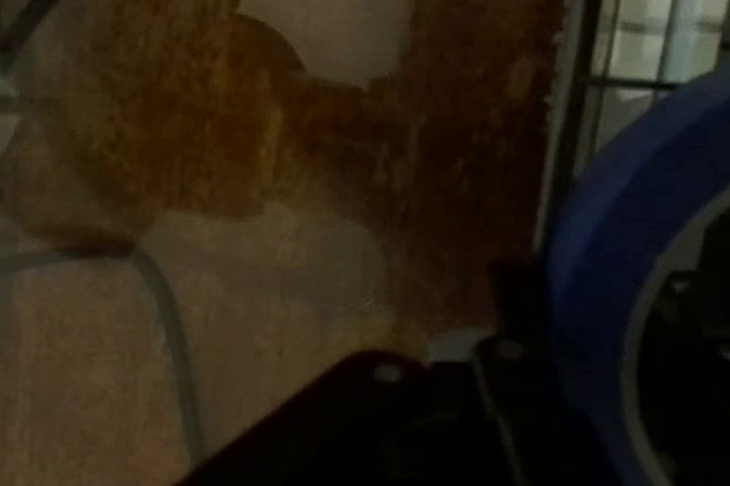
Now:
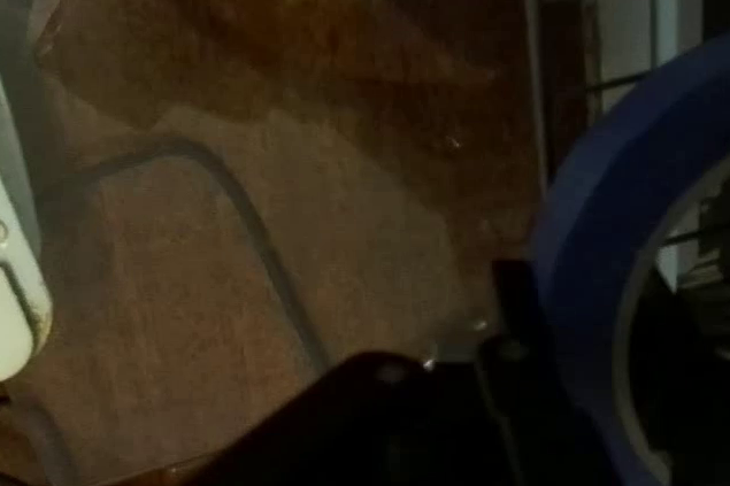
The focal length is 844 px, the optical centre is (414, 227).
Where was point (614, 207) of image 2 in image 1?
moved
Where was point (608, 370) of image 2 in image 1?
on the gripper
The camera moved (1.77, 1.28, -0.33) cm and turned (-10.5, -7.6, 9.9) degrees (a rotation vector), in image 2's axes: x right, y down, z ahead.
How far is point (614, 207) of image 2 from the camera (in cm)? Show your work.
Same point in image 1: it moved, so can't triangulate
Estimated depth ≈ 13.4 cm
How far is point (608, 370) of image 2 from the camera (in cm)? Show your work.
Same point in image 1: it moves with the camera, so can't triangulate
Estimated depth ≈ 13.7 cm
